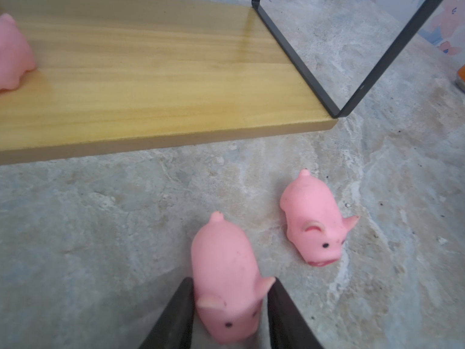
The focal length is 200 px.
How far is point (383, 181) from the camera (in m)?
0.169
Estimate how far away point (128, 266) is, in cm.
10.0
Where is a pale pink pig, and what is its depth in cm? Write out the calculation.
Position in the image: (232, 289)
Edge pixels: (195, 298), (255, 258)
Size in the image = √((255 - 195)² + (298 - 258)²) = 72 px
True size ≈ 2.9 cm
Distance = focal length × true size / size in the image = 200 × 2.9 / 72 = 8.1 cm
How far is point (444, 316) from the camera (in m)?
0.121
